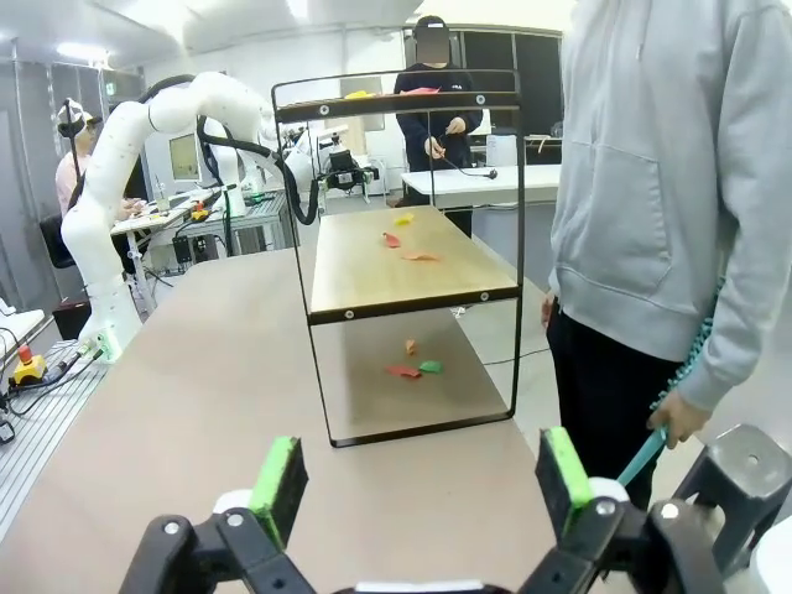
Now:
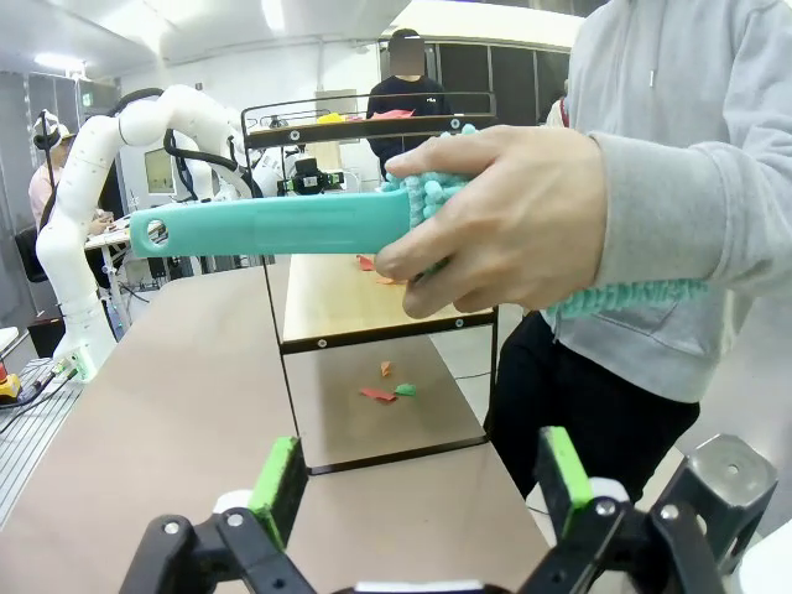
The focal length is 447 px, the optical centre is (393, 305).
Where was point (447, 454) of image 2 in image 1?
[470, 429]
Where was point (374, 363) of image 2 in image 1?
[399, 341]
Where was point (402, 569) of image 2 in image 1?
[424, 540]
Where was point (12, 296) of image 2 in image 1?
[37, 283]
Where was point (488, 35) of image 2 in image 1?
[511, 23]
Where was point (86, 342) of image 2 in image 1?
[111, 323]
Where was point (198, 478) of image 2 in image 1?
[223, 451]
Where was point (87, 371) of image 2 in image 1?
[112, 352]
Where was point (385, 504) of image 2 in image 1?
[408, 476]
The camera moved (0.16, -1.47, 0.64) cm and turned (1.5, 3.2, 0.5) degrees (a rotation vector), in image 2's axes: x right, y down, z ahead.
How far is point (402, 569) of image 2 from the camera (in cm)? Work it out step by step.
In image 1: (424, 540)
Lens distortion: too large to triangulate
Depth ~ 33.4 cm
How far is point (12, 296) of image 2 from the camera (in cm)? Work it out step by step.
In image 1: (37, 283)
Lens distortion: too large to triangulate
Depth ~ 292.3 cm
